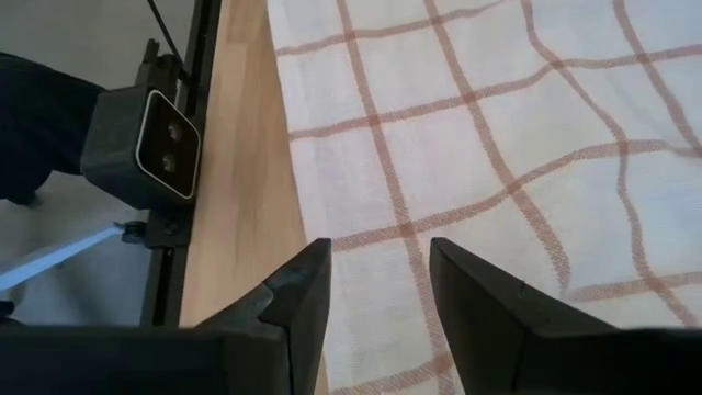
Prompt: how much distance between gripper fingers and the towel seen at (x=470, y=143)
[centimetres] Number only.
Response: 10.9

